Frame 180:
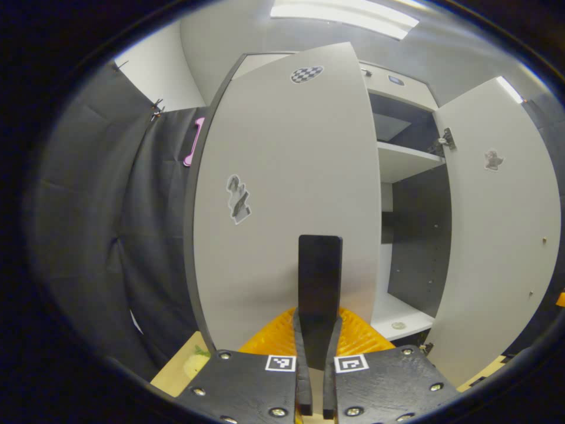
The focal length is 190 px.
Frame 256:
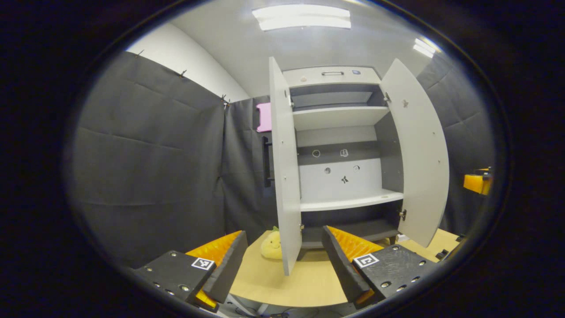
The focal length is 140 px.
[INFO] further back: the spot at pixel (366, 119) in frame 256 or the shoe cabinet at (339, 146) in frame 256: The shoe cabinet at (339, 146) in frame 256.
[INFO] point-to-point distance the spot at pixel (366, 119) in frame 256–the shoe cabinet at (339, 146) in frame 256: 0.247 m.
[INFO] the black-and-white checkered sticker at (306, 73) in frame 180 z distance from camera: 0.202 m.
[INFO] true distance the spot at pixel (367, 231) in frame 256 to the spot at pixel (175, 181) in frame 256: 1.245 m.
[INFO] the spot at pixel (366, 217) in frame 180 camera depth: 0.167 m.
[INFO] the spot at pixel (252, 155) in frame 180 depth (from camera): 0.194 m.
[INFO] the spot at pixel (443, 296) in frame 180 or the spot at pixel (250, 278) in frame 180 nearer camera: The spot at pixel (250, 278) in frame 180.
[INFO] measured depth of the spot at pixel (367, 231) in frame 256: 0.581 m.
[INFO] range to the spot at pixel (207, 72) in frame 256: 1.363 m.
